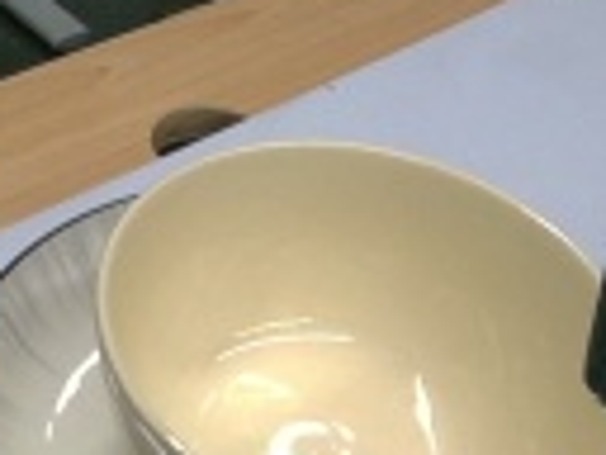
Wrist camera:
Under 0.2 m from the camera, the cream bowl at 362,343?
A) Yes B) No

B

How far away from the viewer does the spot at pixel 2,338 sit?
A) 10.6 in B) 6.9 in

A

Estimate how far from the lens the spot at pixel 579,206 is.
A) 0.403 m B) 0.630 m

A

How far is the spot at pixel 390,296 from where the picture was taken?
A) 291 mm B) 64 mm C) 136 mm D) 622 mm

A

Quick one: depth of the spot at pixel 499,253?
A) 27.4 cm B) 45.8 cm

A

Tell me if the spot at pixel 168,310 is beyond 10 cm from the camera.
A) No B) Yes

B

